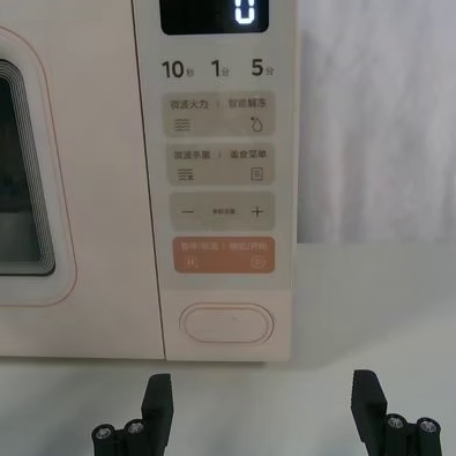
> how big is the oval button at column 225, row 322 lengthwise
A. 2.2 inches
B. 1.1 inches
A
